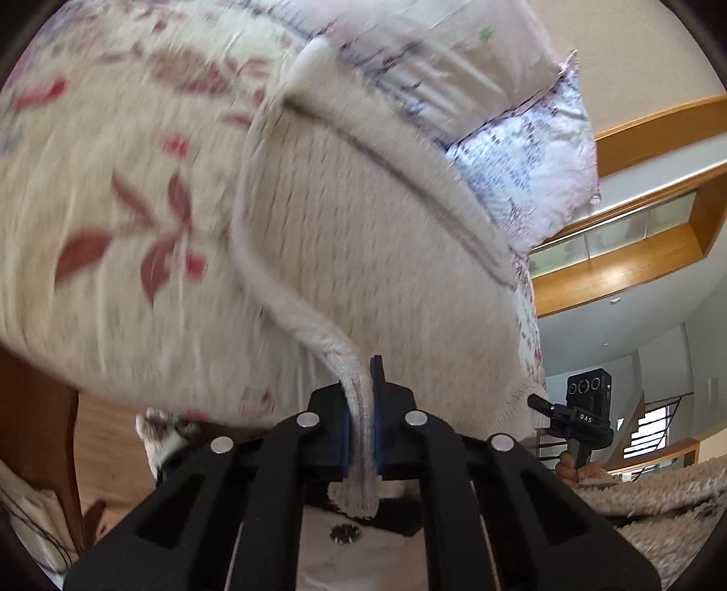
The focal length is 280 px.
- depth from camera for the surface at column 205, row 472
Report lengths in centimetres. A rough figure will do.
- It's roughly 5 centimetres from the lens.
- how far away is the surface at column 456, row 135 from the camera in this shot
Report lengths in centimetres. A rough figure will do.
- 43 centimetres from the camera.
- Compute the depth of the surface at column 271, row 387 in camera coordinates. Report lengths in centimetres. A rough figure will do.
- Around 13 centimetres.
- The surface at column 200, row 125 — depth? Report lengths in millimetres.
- 133 millimetres or so.
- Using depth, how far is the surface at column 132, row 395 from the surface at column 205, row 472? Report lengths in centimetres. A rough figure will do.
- That's roughly 6 centimetres.
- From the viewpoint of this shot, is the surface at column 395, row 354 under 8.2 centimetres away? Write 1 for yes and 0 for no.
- 0
